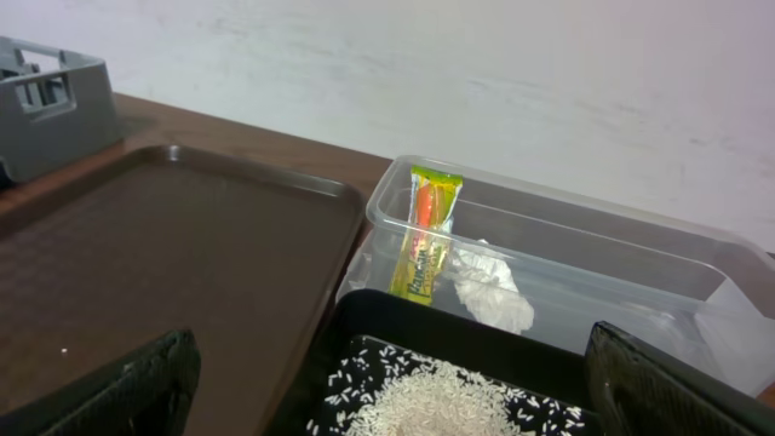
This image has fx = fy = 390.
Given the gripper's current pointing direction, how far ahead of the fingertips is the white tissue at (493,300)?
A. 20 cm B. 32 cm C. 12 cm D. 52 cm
A.
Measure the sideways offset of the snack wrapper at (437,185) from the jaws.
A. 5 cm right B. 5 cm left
A.
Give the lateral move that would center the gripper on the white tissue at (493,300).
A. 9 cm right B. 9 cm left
A.
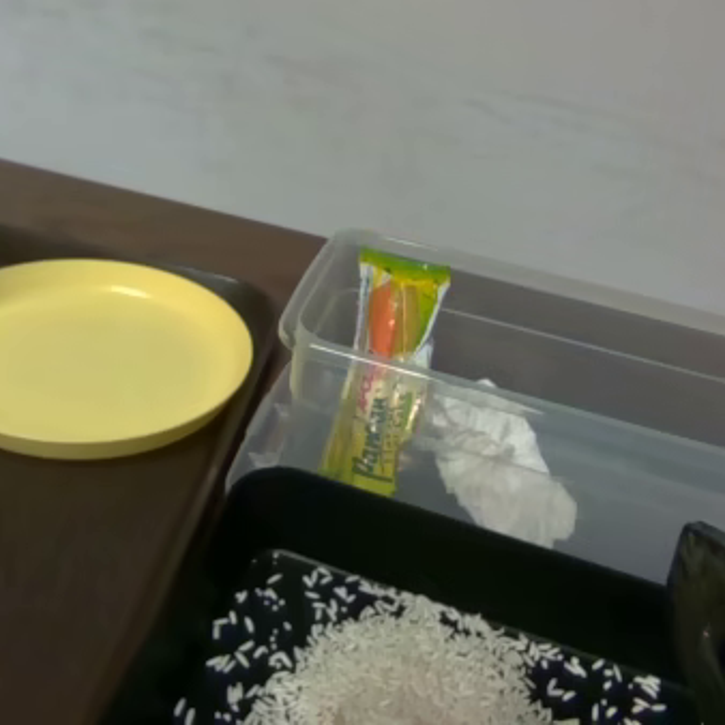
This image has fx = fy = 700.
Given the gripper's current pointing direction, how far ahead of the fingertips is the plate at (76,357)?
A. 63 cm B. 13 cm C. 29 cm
C.
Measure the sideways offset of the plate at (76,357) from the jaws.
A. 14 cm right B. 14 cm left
B.
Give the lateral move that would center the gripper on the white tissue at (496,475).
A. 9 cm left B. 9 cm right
B.
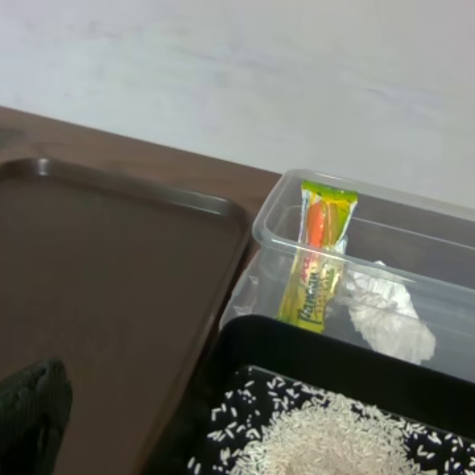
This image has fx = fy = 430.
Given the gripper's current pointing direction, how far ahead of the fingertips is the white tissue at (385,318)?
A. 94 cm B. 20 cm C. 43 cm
B.
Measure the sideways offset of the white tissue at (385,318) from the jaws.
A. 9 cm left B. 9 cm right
B.
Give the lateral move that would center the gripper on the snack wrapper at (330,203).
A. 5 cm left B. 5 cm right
B.
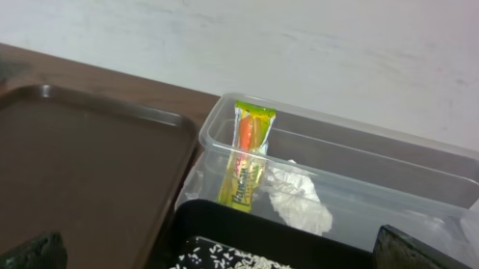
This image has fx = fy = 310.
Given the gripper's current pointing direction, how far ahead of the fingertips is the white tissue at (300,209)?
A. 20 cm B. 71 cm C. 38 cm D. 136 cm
A.
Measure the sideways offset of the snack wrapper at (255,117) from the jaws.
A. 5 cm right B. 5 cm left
A.
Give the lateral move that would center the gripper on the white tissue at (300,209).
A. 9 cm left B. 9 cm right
B.
